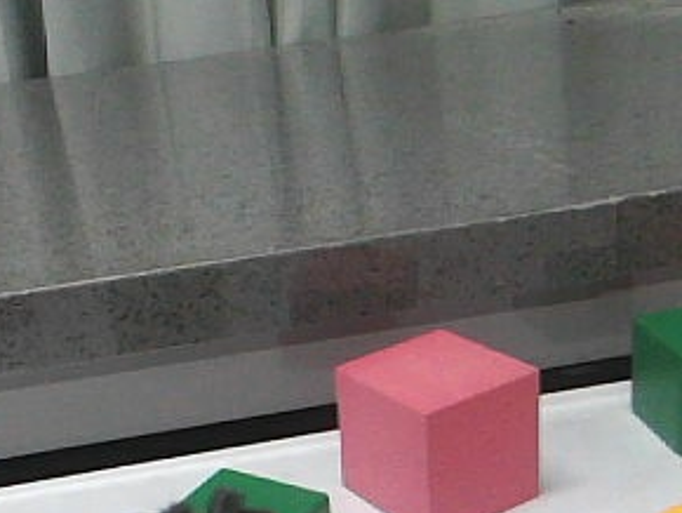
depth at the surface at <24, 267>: 53.8 centimeters
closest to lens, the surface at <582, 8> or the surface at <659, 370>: the surface at <659, 370>
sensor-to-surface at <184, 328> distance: 53.2 centimeters
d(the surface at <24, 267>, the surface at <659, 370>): 29.4 centimeters
